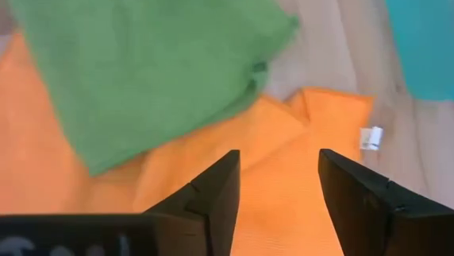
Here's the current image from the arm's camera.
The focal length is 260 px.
Q1. Please work out how wide the small white tag is.
A1. 2.1 centimeters

Q2. what is distance of the small white tag to the camera
A2. 25.2 centimeters

